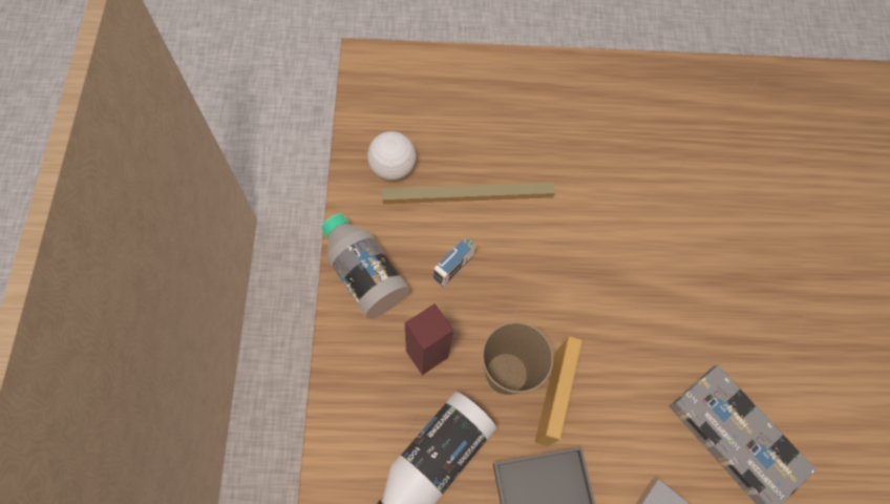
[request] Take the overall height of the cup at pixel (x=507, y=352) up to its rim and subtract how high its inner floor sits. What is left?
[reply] roughly 8.0 centimetres
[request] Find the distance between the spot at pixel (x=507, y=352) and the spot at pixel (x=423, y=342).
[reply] roughly 14.3 centimetres
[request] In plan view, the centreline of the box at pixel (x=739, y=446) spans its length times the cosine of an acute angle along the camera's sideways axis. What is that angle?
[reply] roughly 51°
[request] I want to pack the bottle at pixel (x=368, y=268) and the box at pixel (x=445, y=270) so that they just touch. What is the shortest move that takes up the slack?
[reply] roughly 3.4 centimetres
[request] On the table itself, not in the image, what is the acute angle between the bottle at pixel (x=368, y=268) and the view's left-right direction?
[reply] roughly 55°
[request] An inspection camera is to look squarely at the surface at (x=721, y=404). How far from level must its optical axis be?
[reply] roughly 90°
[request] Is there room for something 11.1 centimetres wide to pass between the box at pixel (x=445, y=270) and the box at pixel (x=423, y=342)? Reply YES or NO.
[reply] NO
